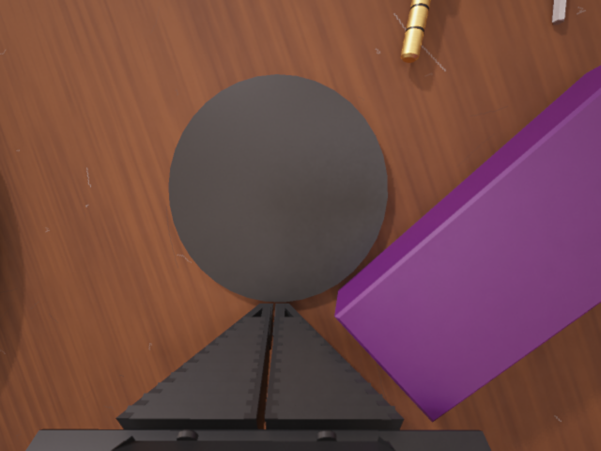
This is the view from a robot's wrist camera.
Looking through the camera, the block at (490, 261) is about 84 mm away.
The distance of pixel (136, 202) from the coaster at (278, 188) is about 69 mm.
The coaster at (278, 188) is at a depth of 119 mm.
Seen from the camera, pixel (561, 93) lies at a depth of 103 mm.
